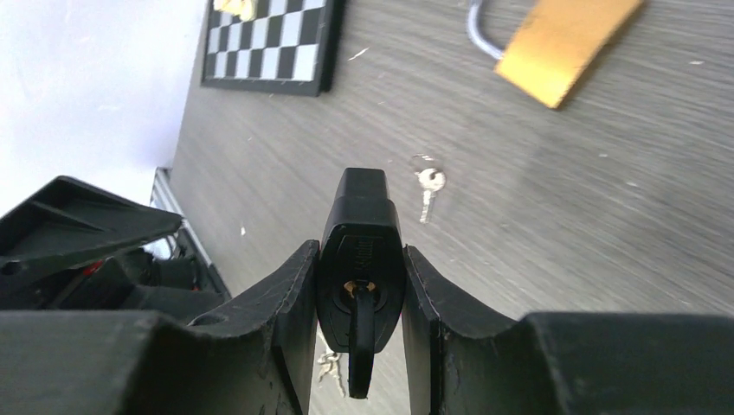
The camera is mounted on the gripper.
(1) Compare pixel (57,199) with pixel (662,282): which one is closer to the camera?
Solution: pixel (662,282)
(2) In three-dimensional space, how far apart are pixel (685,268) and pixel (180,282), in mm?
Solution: about 610 millimetres
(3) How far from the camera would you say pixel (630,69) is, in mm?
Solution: about 202 millimetres
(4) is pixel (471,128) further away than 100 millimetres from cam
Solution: yes
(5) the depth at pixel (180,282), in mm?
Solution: about 584 millimetres
